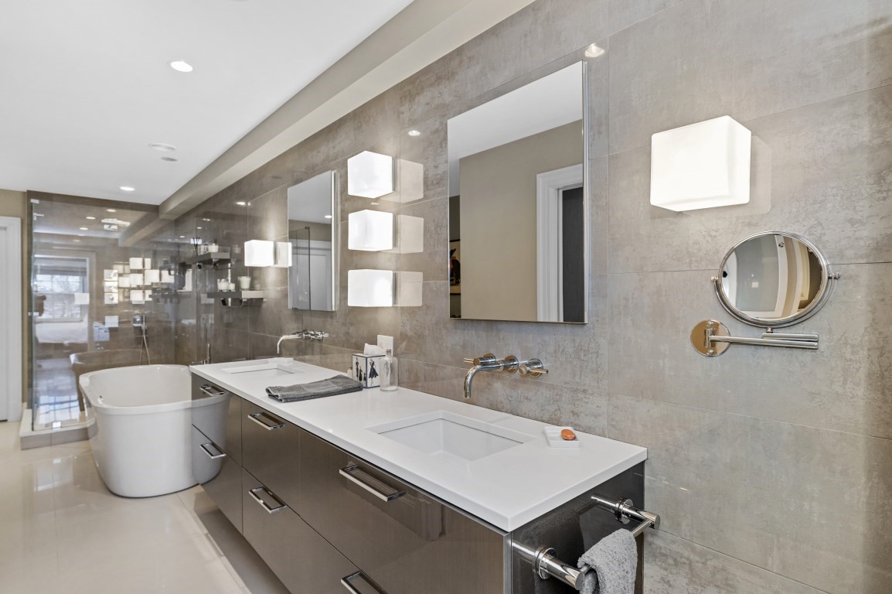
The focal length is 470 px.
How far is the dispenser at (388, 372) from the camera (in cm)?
203.3
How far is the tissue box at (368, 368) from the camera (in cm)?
217.7
